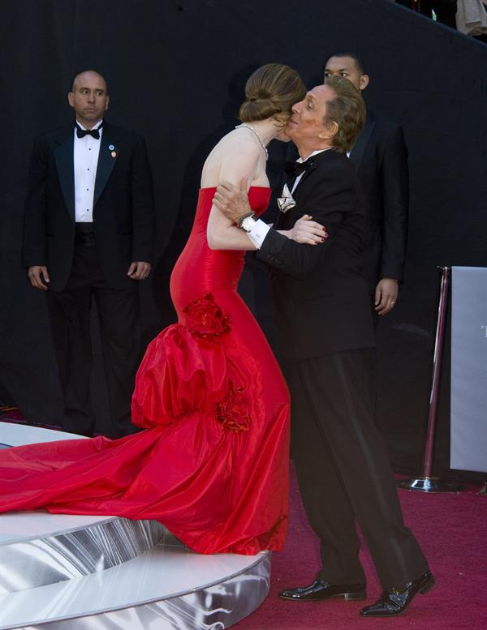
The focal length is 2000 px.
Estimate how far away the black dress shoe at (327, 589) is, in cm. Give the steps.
Edge pixels: (279, 593), (366, 593)
Real size across the view ≈ 24.8 cm
Size in the image = 366 - 279 = 87 px
Distance = focal length · real size / size in the image = 2000 · 24.8 / 87 = 570.1 cm
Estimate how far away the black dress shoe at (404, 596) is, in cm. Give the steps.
Edge pixels: (360, 614), (434, 579)
Real size across the view ≈ 22.2 cm
Size in the image = √((434 - 360)² + (614 - 579)²) = 82 px
Distance = focal length · real size / size in the image = 2000 · 22.2 / 82 = 541.5 cm
